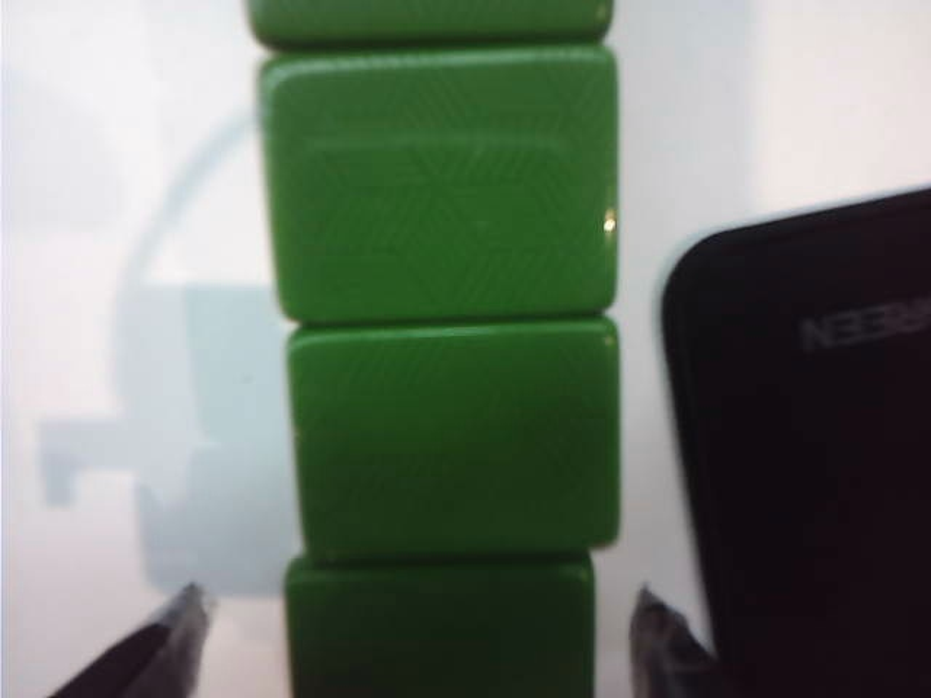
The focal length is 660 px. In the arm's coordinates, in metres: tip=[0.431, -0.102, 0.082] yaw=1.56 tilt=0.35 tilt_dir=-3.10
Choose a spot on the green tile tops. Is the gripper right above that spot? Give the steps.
Green tile tops: pixel (444, 438)
Where the gripper would land: (413, 615)
Offset right in the image ≈ 0.004 m
Offset up in the image ≈ 0.027 m
Image right, in the arm's axes = (cos(yaw), sin(yaw)) = (cos(1.56), sin(1.56)) = (0.011, 1.000)
Image up, in the arm's axes = (-sin(yaw), cos(yaw)) = (-1.000, 0.011)
Move = offset right * image right + offset up * image up = 0.004 * (0.011, 1.000) + 0.027 * (-1.000, 0.011) = (-0.027, 0.004) m
New position = tip + move = (0.431, -0.102) + (-0.027, 0.004) = (0.404, -0.098) m
Distance to move = sqrt((-0.027)^2 + 0.004^2) = 0.027 m
Lined up (within 0.02 m)? 0.027 >= 0.02, so no
